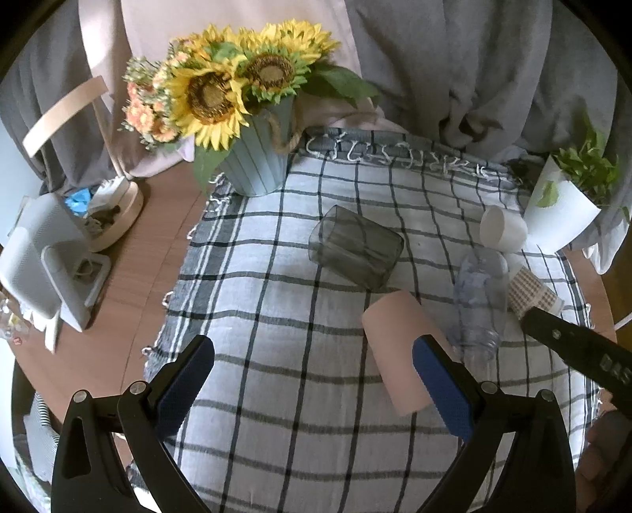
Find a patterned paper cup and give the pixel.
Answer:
(533,294)

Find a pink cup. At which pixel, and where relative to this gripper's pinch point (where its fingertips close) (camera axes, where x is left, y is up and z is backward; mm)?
(395,347), offset (-70, -33, -61)

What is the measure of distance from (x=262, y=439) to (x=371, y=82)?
581 millimetres

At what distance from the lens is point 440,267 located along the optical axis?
0.968 ft

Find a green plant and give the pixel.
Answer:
(560, 205)

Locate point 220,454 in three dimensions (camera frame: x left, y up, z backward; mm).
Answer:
(96, -193, -183)

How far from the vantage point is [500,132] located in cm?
28.5

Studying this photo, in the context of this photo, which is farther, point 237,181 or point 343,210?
point 237,181

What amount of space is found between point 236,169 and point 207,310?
20.1 cm

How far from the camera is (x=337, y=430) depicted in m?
0.200

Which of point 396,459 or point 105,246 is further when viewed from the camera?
point 105,246

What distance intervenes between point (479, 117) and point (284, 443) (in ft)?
1.863

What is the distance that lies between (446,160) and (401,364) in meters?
0.406

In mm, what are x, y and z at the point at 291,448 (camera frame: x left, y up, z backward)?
(21, -177, -191)

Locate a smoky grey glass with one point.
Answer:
(355, 246)

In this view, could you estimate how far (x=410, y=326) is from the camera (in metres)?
0.196

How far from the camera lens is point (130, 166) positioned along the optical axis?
0.436 meters

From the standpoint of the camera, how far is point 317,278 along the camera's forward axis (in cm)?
29.3

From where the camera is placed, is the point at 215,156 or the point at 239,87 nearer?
the point at 239,87

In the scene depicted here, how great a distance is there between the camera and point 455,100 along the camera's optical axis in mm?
297

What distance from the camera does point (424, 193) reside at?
1.228 feet

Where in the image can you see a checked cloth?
(276,394)

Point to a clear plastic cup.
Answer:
(479, 299)
